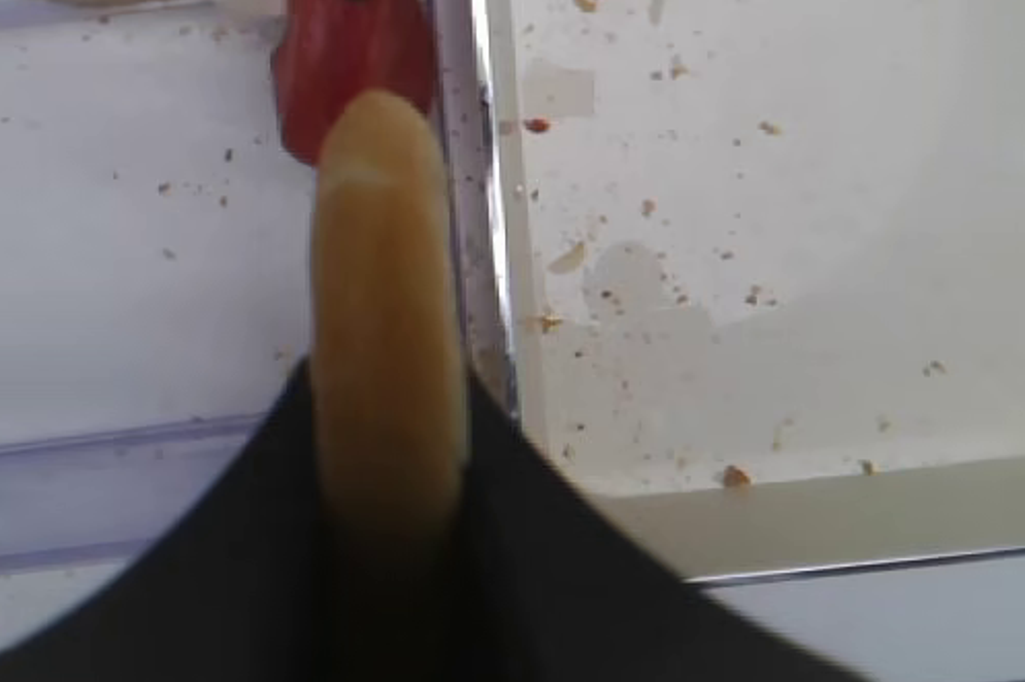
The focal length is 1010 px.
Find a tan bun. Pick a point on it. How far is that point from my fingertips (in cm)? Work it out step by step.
Where the fingertips would meet: pixel (387, 430), depth ≈ 12.1 cm
Tan bun: pixel (388, 359), depth ≈ 8.6 cm
Ahead = object depth - fingertip depth = 8.6 - 12.1 = -3.5 cm
Right of the fingertips ≈ 0.0 cm
Down from the fingertips ≈ -1.4 cm
Straight-line distance = √(ahead² + right² + down²) = √((-3.5)² + 0.0² + (-1.4)²) = 3.8 cm
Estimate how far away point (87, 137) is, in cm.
23.9
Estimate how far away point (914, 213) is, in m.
0.239
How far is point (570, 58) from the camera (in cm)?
23.2
